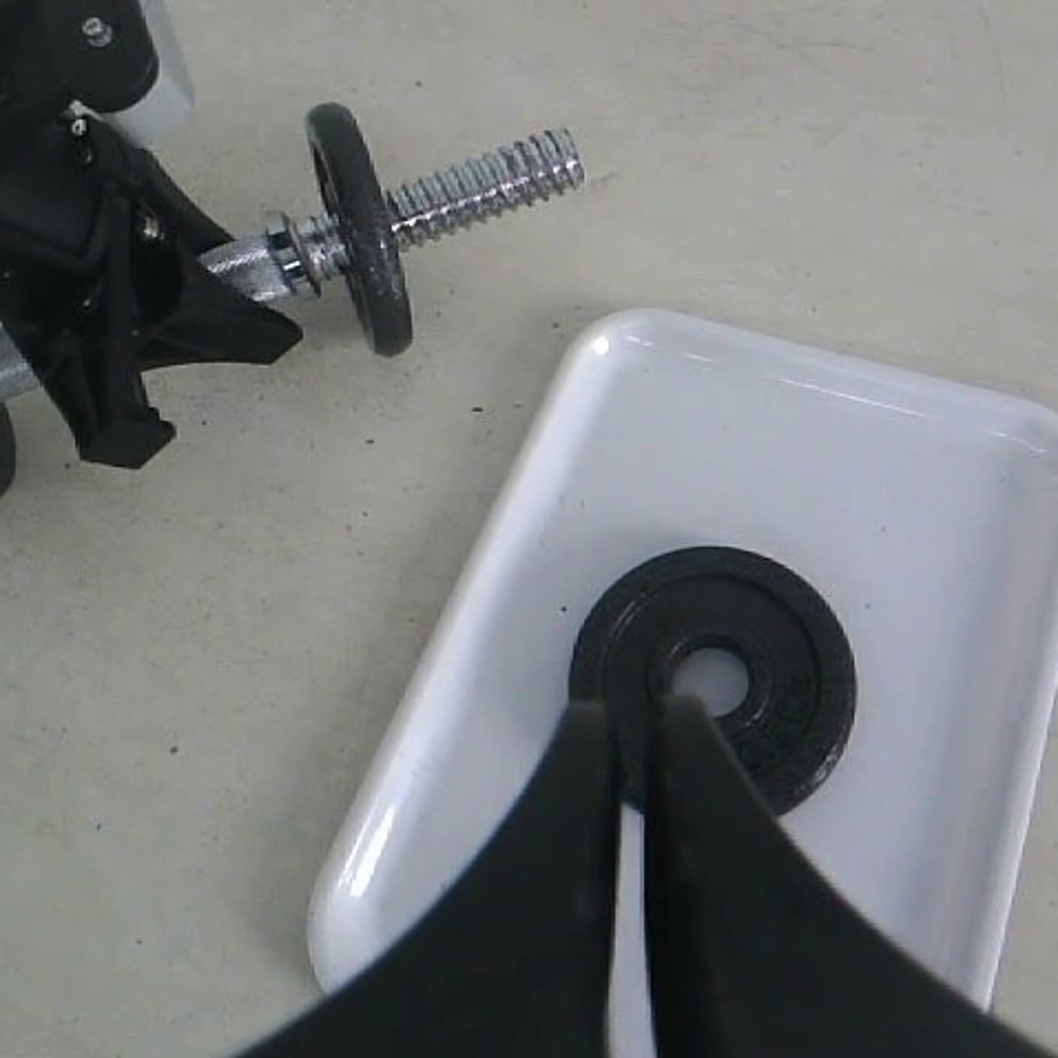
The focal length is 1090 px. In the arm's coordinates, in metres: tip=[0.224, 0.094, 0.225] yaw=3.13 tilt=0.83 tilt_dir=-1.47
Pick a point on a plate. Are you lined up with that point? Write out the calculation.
Plate: pixel (764, 665)
Going straight down, the gripper lands at: (710, 943)
Gap right in the picture ≈ 0.020 m
Gap up in the picture ≈ 0.083 m
Picture right, in the arm's axes = (cos(yaw), sin(yaw)) = (cos(3.13), sin(3.13)) = (-1.000, 0.012)
Picture up, in the arm's axes = (-sin(yaw), cos(yaw)) = (-0.012, -1.000)
Move = gap right × picture right + gap up × picture up = 0.020 × (-1.000, 0.012) + 0.083 × (-0.012, -1.000) = (-0.021, -0.083) m
Target = tip + move = (0.224, 0.094) + (-0.021, -0.083) = (0.203, 0.011) m
Length of the move = √((-0.021)² + (-0.083)²) = 0.086 m
Lined up (within 0.02 m)? 0.086 ≥ 0.02, so no
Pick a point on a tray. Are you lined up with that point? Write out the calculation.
Tray: pixel (972, 507)
Going straight down, the gripper lands at: (710, 943)
Gap right in the picture ≈ 0.095 m
Gap up in the picture ≈ 0.143 m
Picture right, in the arm's axes = (cos(yaw), sin(yaw)) = (cos(3.13), sin(3.13)) = (-1.000, 0.012)
Picture up, in the arm's axes = (-sin(yaw), cos(yaw)) = (-0.012, -1.000)
Move = gap right × picture right + gap up × picture up = 0.095 × (-1.000, 0.012) + 0.143 × (-0.012, -1.000) = (-0.097, -0.142) m
Target = tip + move = (0.224, 0.094) + (-0.097, -0.142) = (0.127, -0.048) m
Length of the move = √((-0.097)² + (-0.142)²) = 0.172 m
Lined up (within 0.02 m)? 0.172 ≥ 0.02, so no
